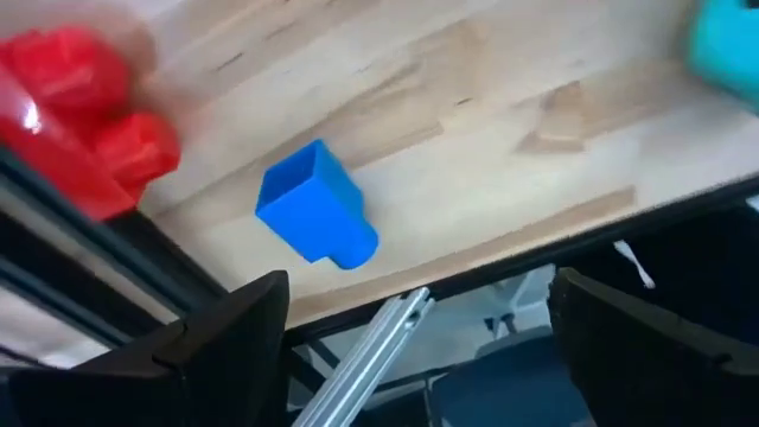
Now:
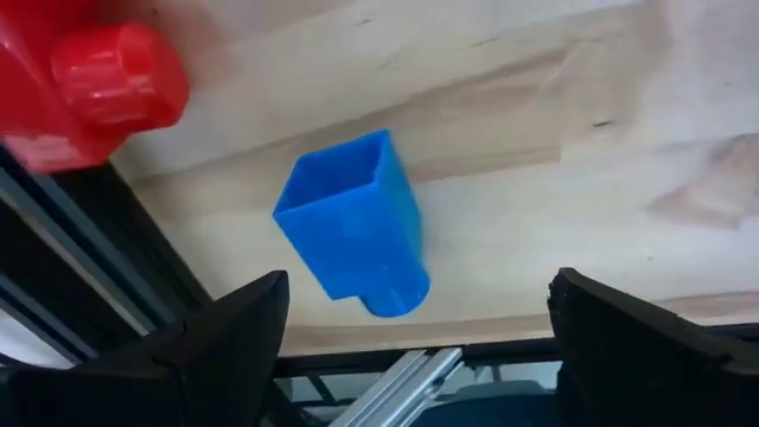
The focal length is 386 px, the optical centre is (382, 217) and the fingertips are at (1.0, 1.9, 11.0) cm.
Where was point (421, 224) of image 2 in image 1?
[362, 198]
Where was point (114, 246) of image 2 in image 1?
[151, 262]
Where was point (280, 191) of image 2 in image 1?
[257, 197]
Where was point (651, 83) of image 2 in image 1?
[481, 69]
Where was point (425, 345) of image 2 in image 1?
[398, 291]
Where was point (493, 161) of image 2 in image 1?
[399, 144]
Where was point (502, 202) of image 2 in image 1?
[414, 170]
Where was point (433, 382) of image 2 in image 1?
[410, 317]
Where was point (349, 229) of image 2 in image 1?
[310, 210]
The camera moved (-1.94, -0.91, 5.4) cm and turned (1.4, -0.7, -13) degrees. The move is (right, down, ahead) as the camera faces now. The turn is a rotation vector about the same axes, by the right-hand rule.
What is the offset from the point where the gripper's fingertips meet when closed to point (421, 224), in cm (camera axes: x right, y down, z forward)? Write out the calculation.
Match in image 1: (362, 198)
Lens distortion: small
With the camera's turn undone = (362, 198) rotated by (-1.4, 0.7, 13) degrees = (370, 204)
Shift in x = 370 - 421 = -51 px
Pixels from centre = 370 - 382 = -12 px
Depth = (focal length * move right - pixels from centre * move ahead) / shift = (386 * (-1.94) - (-12) * 5.4) / (-51) = (-748.84 - (-64.8)) / (-51) = -684.04 / (-51) = 13.4 cm
Right of the camera = (x - centre x) * depth / focal length = (421 - 382) * 13.4 / 386 = 1.4 cm
Down from the camera = (y - centre y) * depth / focal length = (224 - 217) * 13.4 / 386 = 0.2 cm
Offset = (right, down, depth) - fingertips = (1.4, 0.2, 13.4) - (1.0, 1.9, 11.0) = (0.4, -1.7, 2.4) cm
Between the fingers? no
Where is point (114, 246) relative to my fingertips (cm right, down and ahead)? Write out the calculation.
Match in image 1: (151, 262)
Lens distortion: small
With the camera's turn undone = (151, 262) rotated by (-1.4, 0.7, 13) degrees = (152, 219)
Shift in x = 152 - 114 = 38 px
Pixels from centre = 152 - 382 = -230 px
Depth = (focal length * move right - pixels from centre * move ahead) / shift = (386 * (-1.94) - (-230) * 5.4) / 38 = (-748.84 - (-1242)) / 38 = 493.16 / 38 = 13.0 cm
Right of the camera = (x - centre x) * depth / focal length = (114 - 382) * 13.0 / 386 = -9.0 cm
Down from the camera = (y - centre y) * depth / focal length = (246 - 217) * 13.0 / 386 = 1.0 cm
Offset = (right, down, depth) - fingertips = (-9.0, 1.0, 13.0) - (1.0, 1.9, 11.0) = (-10.0, -0.9, 2.0) cm
Between the fingers? no
